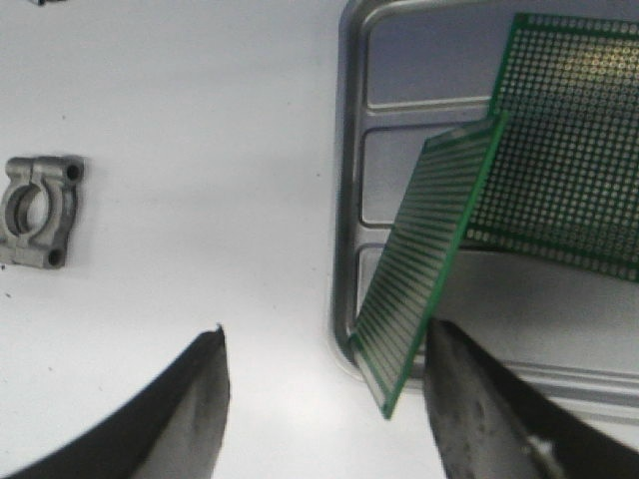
Does the grey metal tray at (420, 60) lie left or right of the jaws? -> right
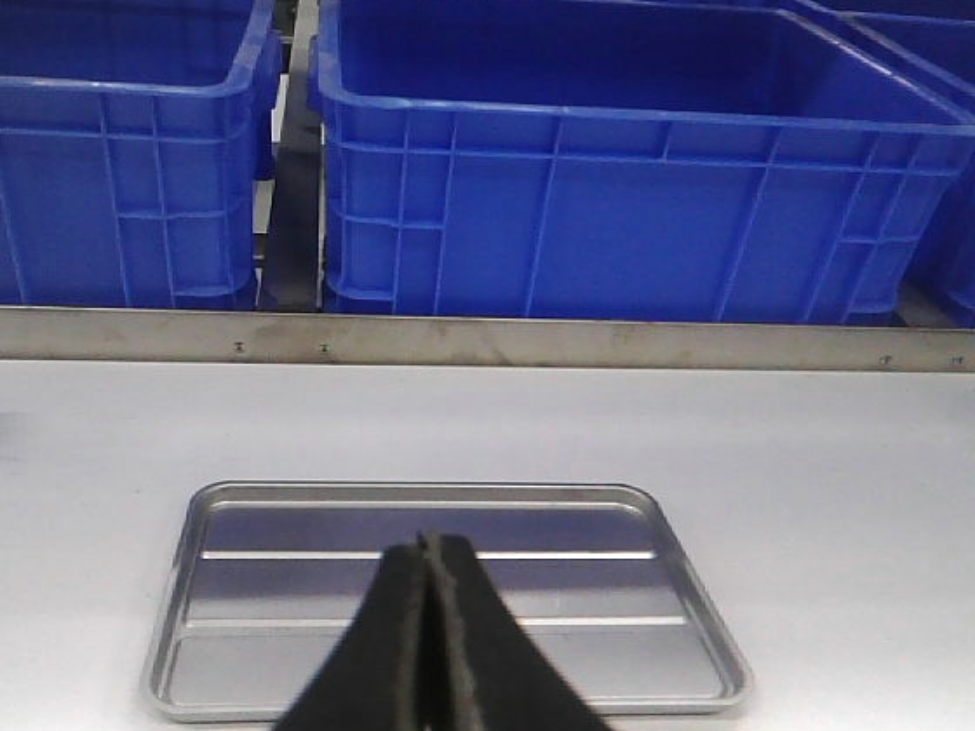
Does the grey metal tray at (589, 566) lie left or right of the jaws? -> right
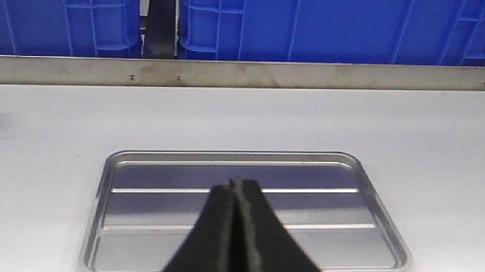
Does the grey metal tray at (150, 198) lie left or right of the jaws? -> left
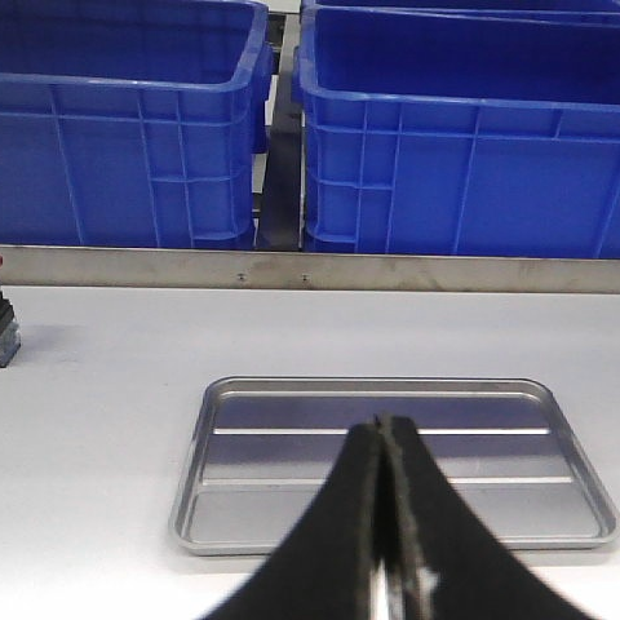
Does the grey metal tray at (266, 439) lie left or right of the jaws? -> left
